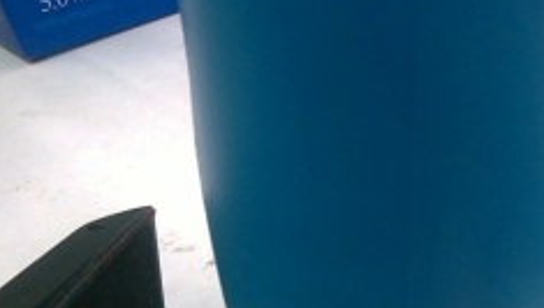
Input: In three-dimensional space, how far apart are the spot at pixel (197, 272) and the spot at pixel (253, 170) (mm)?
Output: about 141 mm
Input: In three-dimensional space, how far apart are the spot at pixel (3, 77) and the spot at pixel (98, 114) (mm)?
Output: about 105 mm
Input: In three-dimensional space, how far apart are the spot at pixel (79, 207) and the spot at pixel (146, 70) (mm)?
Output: about 132 mm
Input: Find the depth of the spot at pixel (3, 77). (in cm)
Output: about 36.9 cm
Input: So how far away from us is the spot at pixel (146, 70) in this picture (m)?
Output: about 0.346 m
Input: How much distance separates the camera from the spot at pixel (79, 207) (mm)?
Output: about 239 mm
